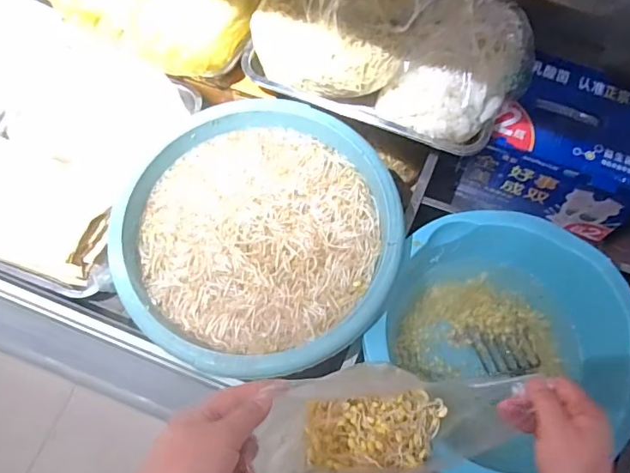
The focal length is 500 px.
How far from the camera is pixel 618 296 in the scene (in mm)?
643

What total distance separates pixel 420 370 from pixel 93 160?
0.632 meters

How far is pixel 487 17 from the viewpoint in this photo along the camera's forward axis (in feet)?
2.354

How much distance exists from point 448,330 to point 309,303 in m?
0.263

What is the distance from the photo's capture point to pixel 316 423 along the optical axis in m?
0.509

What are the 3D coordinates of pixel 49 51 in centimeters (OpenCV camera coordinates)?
(-53.5, -37.3, 110.3)

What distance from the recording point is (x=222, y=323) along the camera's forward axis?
654 mm

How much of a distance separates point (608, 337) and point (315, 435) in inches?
17.78

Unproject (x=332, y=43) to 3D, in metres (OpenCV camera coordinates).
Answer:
(0.027, -0.272, 0.727)

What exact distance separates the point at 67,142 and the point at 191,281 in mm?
367

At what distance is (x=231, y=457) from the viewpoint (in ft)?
1.135

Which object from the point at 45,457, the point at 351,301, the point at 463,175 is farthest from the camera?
the point at 45,457

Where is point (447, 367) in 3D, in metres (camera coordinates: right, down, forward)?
(0.209, 0.207, 0.752)

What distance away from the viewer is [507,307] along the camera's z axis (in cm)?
77.3

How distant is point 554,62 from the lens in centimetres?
80.9

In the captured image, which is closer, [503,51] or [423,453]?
[423,453]

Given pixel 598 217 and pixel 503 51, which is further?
pixel 598 217

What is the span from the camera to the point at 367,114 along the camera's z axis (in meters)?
0.755

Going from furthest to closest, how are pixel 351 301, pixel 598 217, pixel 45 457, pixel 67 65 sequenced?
pixel 45 457
pixel 67 65
pixel 598 217
pixel 351 301

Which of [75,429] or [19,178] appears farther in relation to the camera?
[75,429]

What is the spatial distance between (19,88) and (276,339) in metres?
0.787

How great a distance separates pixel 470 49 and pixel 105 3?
1.747ft

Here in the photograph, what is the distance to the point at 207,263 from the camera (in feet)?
2.246
